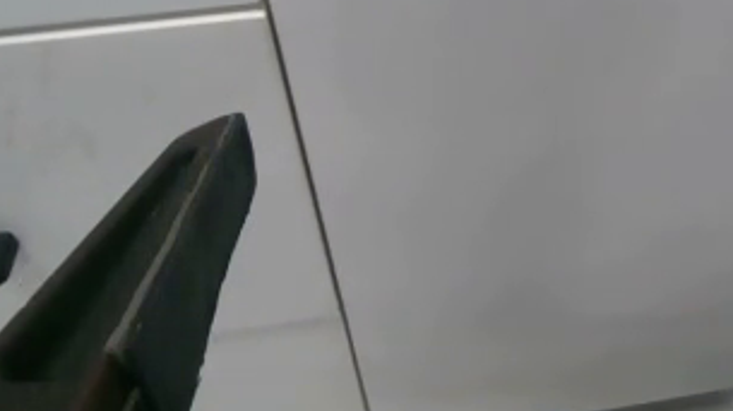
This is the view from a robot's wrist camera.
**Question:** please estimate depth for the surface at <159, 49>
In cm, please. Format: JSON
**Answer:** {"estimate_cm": 29.6}

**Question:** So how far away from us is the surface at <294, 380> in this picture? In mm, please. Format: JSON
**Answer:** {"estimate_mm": 534}

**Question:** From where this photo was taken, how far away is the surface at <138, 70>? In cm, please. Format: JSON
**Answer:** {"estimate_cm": 30.4}

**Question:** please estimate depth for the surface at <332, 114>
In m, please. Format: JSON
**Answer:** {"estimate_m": 0.332}

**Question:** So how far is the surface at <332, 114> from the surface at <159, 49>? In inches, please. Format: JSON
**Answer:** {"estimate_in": 2.8}

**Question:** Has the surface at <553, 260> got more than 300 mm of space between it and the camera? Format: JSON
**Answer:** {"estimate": true}

